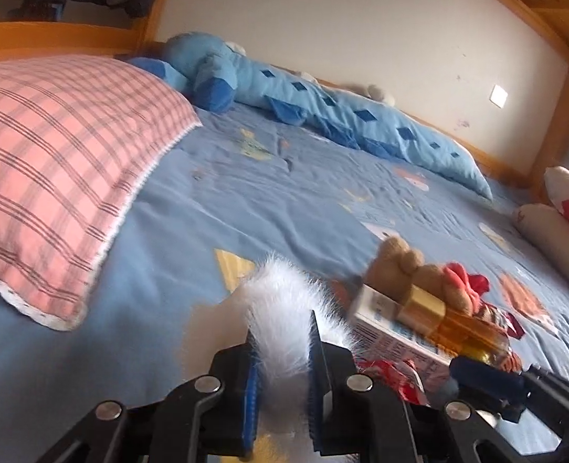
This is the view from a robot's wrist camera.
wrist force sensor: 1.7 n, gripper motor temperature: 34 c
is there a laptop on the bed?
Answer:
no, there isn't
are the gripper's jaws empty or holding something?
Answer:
holding something white and fluffy
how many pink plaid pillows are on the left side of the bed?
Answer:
there's one pink plaid pillow there.
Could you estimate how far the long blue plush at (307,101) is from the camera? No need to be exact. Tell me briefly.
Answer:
I'd estimate 1.05 m.
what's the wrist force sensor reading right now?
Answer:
the wrist force sensor reads 1.7 n.
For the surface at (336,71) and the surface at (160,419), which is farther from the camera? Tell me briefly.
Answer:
The surface at (336,71) is more distant.
